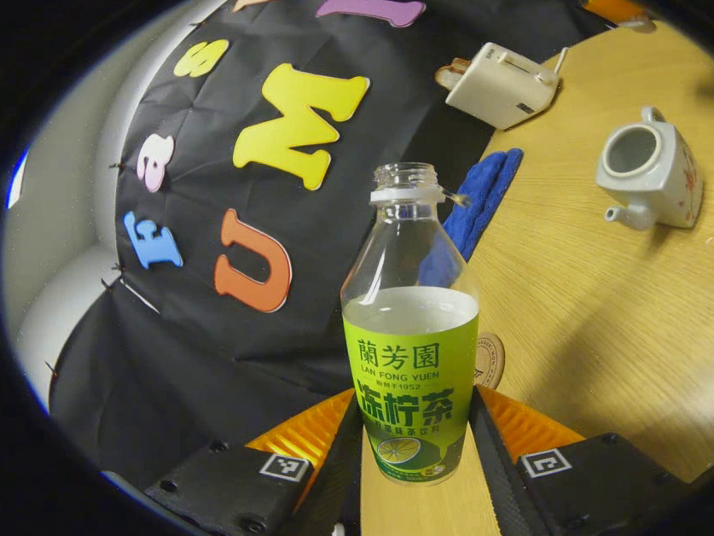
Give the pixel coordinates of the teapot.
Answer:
(647, 171)

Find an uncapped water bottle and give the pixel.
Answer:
[409, 352]

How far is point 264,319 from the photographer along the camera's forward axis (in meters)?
0.868

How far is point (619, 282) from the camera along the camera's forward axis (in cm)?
13.0

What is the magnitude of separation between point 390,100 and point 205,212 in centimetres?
67.9

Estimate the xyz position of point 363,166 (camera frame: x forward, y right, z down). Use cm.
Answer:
(64.7, 0.8, -28.9)

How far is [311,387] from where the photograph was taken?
0.925 meters

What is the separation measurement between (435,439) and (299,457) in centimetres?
6.5

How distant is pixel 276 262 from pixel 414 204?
0.731 m

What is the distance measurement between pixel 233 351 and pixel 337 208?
69.6 cm

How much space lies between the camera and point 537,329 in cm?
20.9

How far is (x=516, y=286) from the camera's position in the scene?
10.94 inches

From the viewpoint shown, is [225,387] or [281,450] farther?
[225,387]

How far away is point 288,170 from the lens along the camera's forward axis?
0.676 meters

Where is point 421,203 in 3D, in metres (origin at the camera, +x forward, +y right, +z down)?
(0.108, 0.026, -0.031)

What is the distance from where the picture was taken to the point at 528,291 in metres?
0.251

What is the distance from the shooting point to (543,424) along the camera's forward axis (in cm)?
7.2

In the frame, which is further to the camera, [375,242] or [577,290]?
[577,290]

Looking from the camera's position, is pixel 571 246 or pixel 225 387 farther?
pixel 225 387

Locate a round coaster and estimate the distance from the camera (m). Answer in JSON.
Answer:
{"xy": [490, 362], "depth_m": 0.255}
